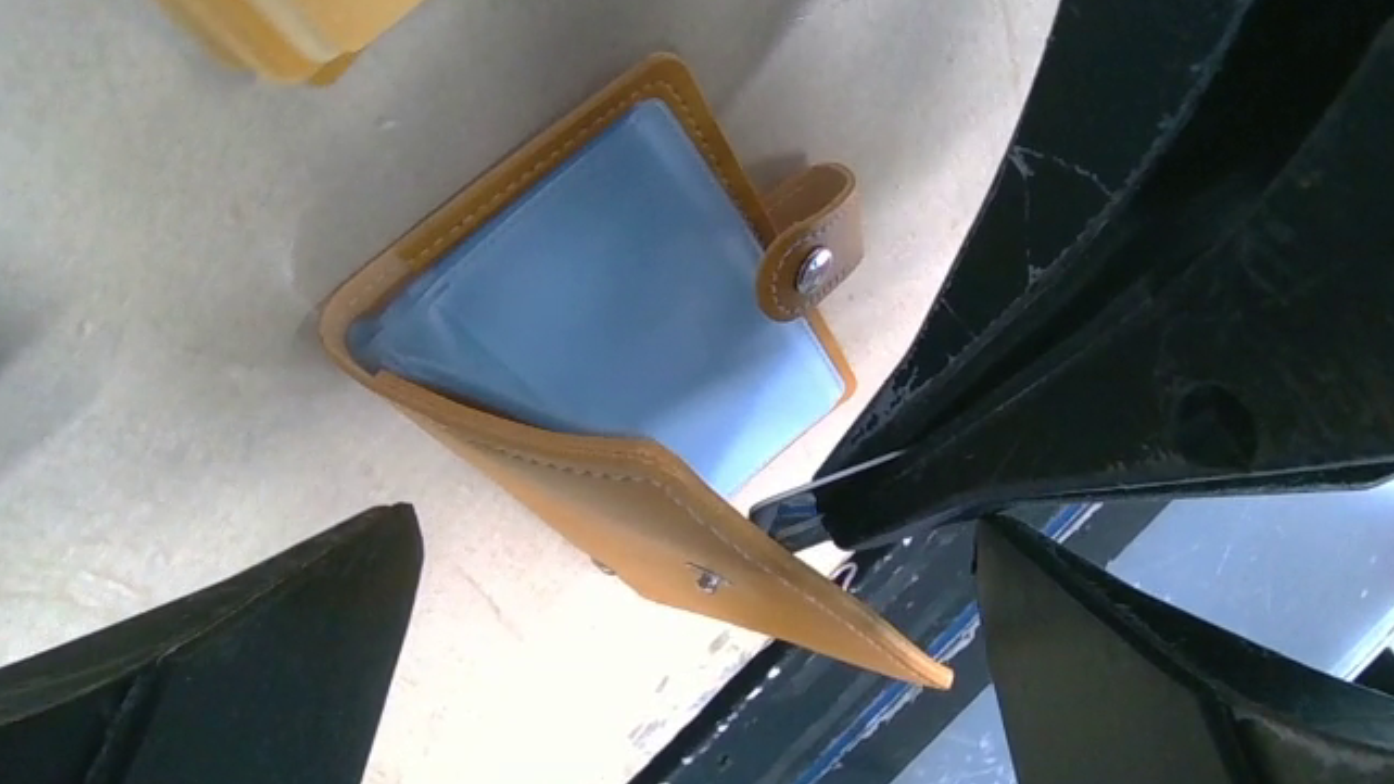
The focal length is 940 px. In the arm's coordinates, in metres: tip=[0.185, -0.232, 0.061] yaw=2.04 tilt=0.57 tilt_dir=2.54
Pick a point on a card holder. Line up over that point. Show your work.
Card holder: pixel (580, 324)
Where the gripper would land: (689, 524)
Offset right in the picture ≈ 0.001 m
Offset up in the picture ≈ 0.013 m
Picture right, in the arm's axes = (cos(yaw), sin(yaw)) = (cos(2.04), sin(2.04)) = (-0.452, 0.892)
Picture up, in the arm's axes = (-sin(yaw), cos(yaw)) = (-0.892, -0.452)
Move = offset right × picture right + offset up × picture up = 0.001 × (-0.452, 0.892) + 0.013 × (-0.892, -0.452) = (-0.012, -0.005) m
New position = tip + move = (0.185, -0.232) + (-0.012, -0.005) = (0.173, -0.237) m
Length of the move = √((-0.012)² + (-0.005)²) = 0.013 m
Lined up to begin with (within 0.02 m)? 0.013 < 0.02, so yes
